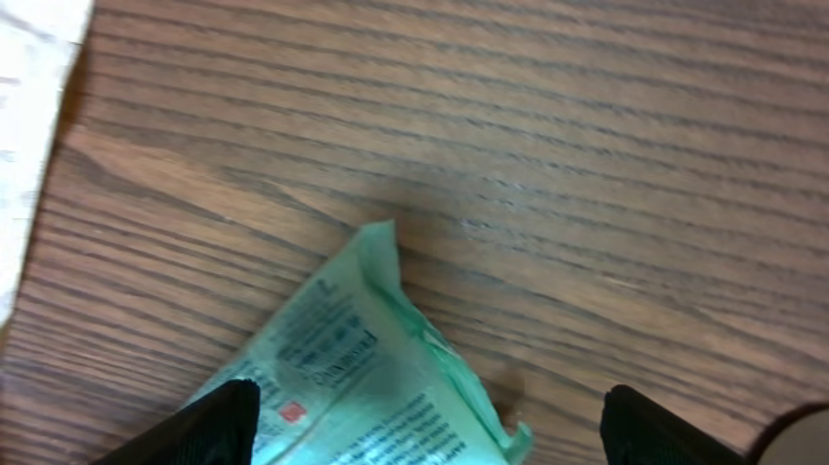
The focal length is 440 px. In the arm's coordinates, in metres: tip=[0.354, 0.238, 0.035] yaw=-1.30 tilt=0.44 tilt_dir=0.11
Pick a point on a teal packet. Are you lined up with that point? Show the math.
Teal packet: pixel (380, 447)
Where the gripper would land: (423, 357)
Offset right in the image ≈ -0.013 m
Offset up in the image ≈ -0.021 m
Image right, in the arm's axes = (cos(yaw), sin(yaw)) = (cos(-1.30), sin(-1.30)) = (0.267, -0.964)
Image up, in the arm's axes = (-sin(yaw), cos(yaw)) = (0.964, 0.267)
Move = offset right × image right + offset up × image up = -0.013 × (0.267, -0.964) + (-0.021) × (0.964, 0.267) = (-0.024, 0.007) m
New position = tip + move = (0.354, 0.238) + (-0.024, 0.007) = (0.330, 0.245) m
Length of the move = √((-0.024)² + 0.007²) = 0.025 m
Lined up (within 0.02 m)? 0.025 ≥ 0.02, so no
